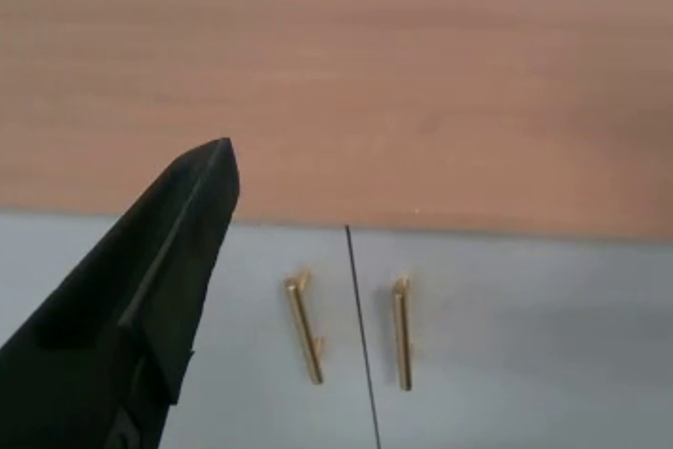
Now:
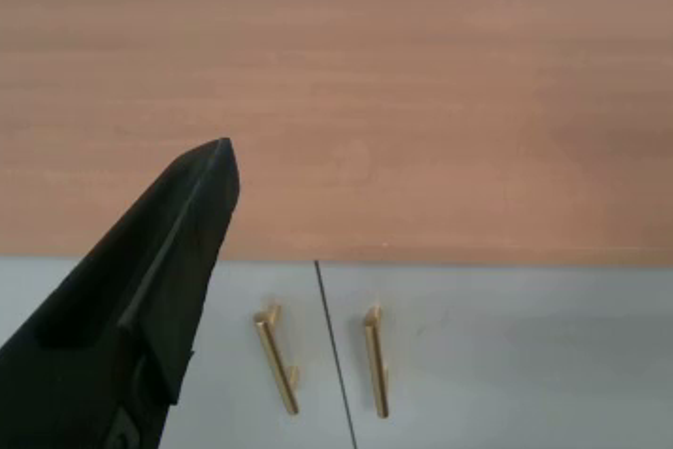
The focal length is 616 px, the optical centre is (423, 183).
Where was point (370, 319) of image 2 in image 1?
[399, 287]
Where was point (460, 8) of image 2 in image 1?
out of view
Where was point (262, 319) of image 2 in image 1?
[293, 284]
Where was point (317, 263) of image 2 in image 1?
[348, 228]
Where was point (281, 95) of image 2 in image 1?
[315, 69]
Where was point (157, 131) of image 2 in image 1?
[194, 99]
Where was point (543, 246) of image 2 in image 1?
[572, 218]
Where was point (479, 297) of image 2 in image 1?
[506, 269]
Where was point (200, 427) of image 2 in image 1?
[224, 396]
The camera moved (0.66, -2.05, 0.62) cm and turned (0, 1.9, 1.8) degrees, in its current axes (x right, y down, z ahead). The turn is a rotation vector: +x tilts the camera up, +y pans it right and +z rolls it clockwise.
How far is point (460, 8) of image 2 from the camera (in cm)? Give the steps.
In image 1: out of view, so can't triangulate
Depth by eye ≈ 64.0 cm
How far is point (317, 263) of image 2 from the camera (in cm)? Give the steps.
In image 1: (348, 228)
Lens distortion: small
Without the rotation = (348, 228) rotated by (0, -1.9, -1.8) degrees = (329, 231)
Shift in y = 231 − 263 = -32 px
Pixels from centre = 231 − 183 = 48 px
Depth = (focal length × move down − pixels from centre × move ahead) ÷ shift = (616 × (-2.05) − 48 × 0.62) ÷ (-32) = (-1262.8 − 29.76) ÷ (-32) = -1292.56 ÷ (-32) = 40.4 cm
